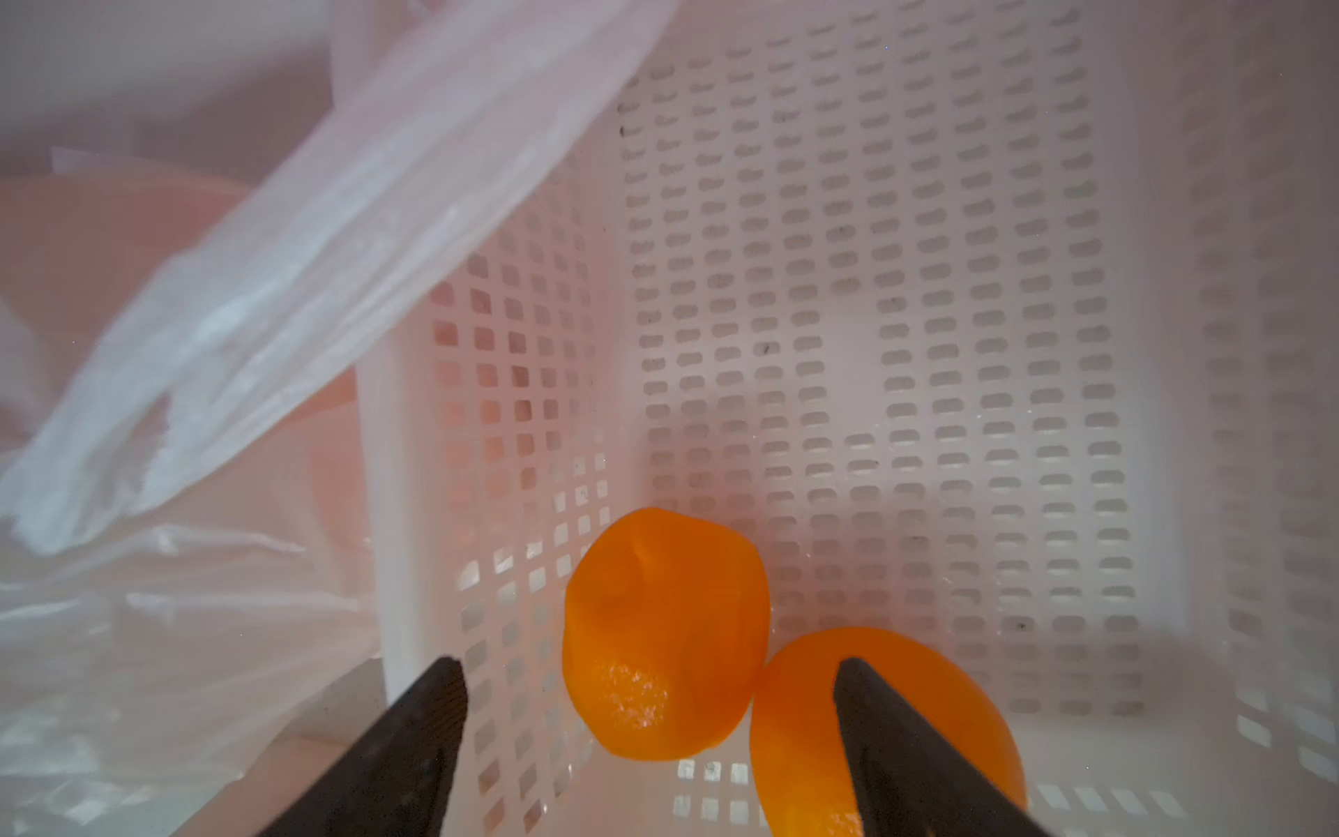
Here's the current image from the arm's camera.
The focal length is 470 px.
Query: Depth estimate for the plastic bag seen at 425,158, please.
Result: 0.074m or so.
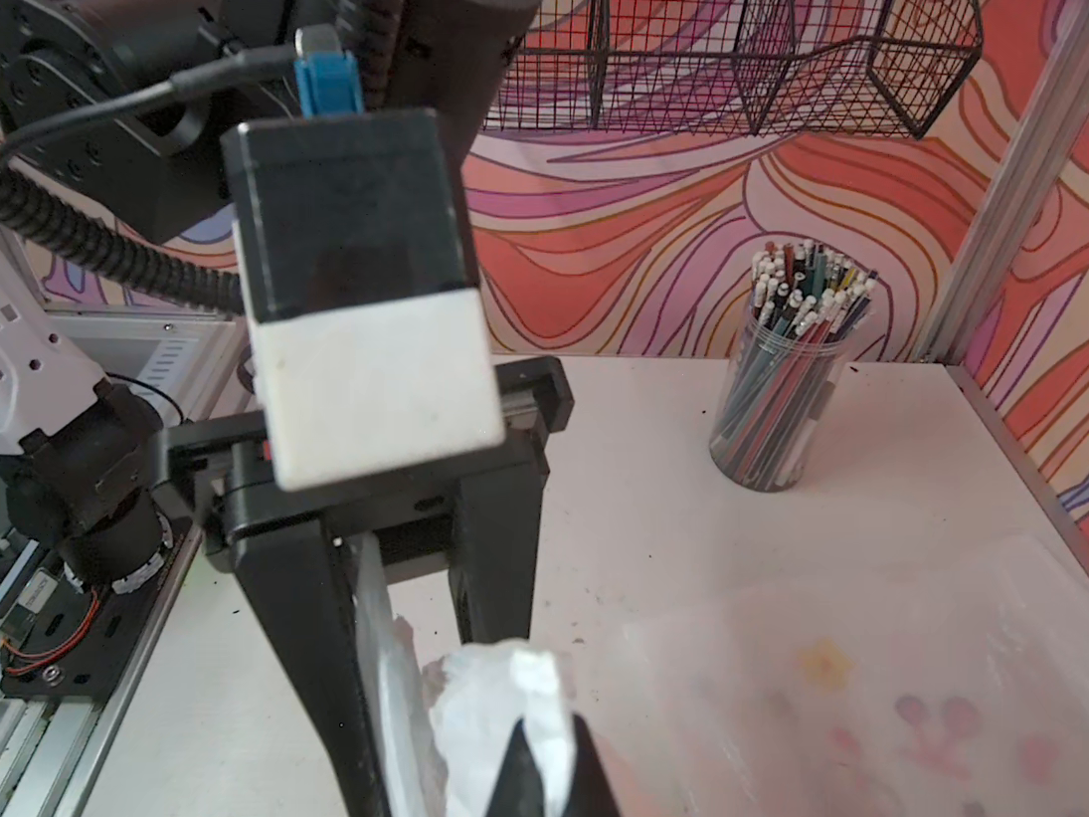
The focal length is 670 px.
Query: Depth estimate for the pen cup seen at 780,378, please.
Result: 0.518m or so.
